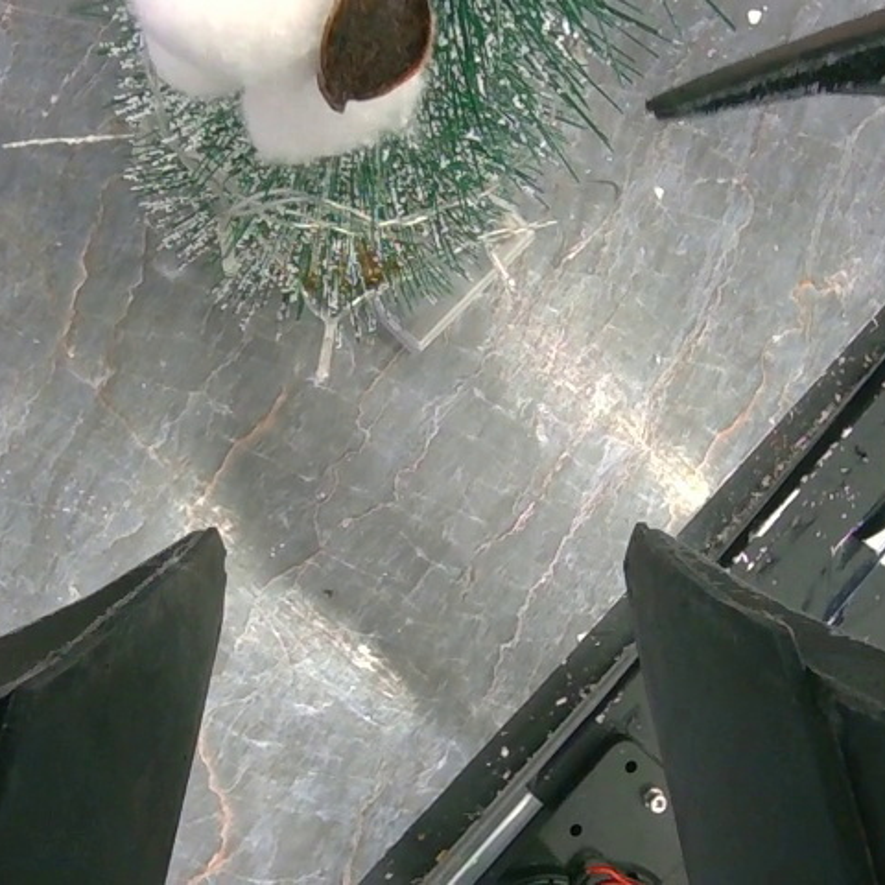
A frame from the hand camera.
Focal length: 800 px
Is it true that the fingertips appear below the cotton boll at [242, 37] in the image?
yes
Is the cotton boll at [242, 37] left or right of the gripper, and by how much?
left by 2.0 cm
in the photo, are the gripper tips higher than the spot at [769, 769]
yes
